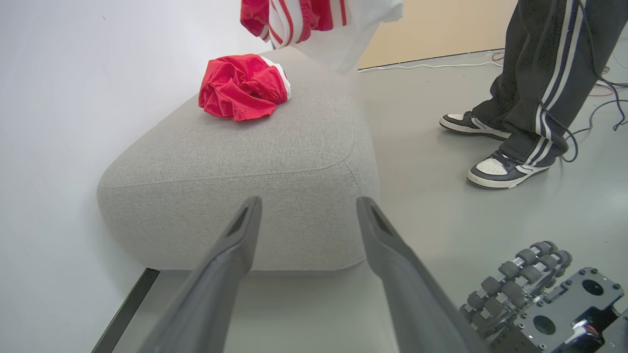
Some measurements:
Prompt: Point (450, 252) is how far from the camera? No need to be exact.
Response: 551 mm

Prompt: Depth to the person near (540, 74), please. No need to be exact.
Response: 534 mm

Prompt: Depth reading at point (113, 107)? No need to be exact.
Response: 537 mm

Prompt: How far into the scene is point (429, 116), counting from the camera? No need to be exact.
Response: 1071 mm

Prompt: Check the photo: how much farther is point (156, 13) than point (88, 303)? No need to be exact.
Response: 210 mm

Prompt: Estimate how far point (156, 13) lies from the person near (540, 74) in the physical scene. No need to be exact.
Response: 1011 mm

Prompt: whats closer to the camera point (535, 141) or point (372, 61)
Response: point (535, 141)

